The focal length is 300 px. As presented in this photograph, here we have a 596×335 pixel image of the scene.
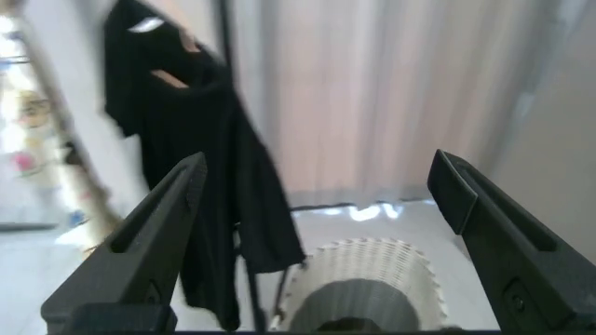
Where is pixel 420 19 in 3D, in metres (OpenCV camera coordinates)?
(0.479, -0.561, 1.134)

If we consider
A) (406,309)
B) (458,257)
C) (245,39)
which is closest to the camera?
(406,309)

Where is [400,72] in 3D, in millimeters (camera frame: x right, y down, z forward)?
(440, -391, 1239)

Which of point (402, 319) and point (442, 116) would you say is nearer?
point (402, 319)

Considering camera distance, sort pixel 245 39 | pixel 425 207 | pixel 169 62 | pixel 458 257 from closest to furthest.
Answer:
pixel 169 62
pixel 245 39
pixel 458 257
pixel 425 207

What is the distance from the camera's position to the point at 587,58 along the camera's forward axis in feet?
2.880

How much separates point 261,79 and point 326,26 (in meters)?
0.310

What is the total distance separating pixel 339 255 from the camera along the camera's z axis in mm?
784

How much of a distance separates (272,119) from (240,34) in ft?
1.158

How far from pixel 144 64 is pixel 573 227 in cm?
122.0

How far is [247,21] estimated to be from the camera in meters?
1.052

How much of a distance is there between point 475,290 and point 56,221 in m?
1.858

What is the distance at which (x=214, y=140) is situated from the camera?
0.382 metres

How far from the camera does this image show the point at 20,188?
1.339m

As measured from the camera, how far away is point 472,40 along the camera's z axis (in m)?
1.210

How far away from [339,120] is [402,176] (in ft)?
1.590

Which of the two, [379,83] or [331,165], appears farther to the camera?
[331,165]

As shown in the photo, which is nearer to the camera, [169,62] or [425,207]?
[169,62]

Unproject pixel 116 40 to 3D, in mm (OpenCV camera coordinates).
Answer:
(-243, -175, 413)

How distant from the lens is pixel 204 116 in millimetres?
380

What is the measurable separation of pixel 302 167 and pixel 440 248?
0.735 meters

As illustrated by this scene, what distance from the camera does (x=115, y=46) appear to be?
0.418 metres

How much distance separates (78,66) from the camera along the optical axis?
1094 mm
